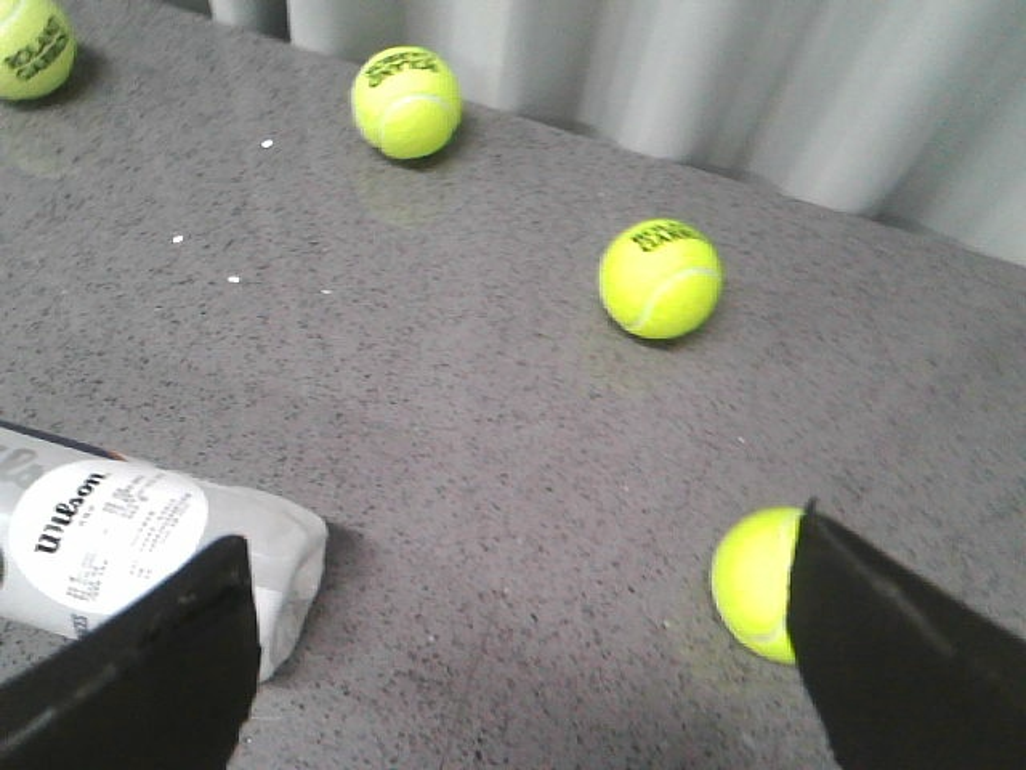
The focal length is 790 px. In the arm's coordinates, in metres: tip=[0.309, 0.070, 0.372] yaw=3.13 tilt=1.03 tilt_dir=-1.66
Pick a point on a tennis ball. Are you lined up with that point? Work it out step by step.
Tennis ball: at (404, 95)
Where the gripper would land if lowered vertically: below the picture
Offset right in the picture ≈ -0.045 m
Offset up in the picture ≈ 0.377 m
Picture right, in the arm's axes = (cos(yaw), sin(yaw)) = (cos(3.13), sin(3.13)) = (-1.000, 0.012)
Picture up, in the arm's axes = (-sin(yaw), cos(yaw)) = (-0.012, -1.000)
Move = offset right × picture right + offset up × picture up = -0.045 × (-1.000, 0.012) + 0.377 × (-0.012, -1.000) = (0.040, -0.378) m
New position = tip + move = (0.309, 0.070) + (0.040, -0.378) = (0.349, -0.308) m
Distance to move = √(0.040² + (-0.378)²) = 0.380 m
Lined up (within 0.02 m)? 0.380 ≥ 0.02, so no
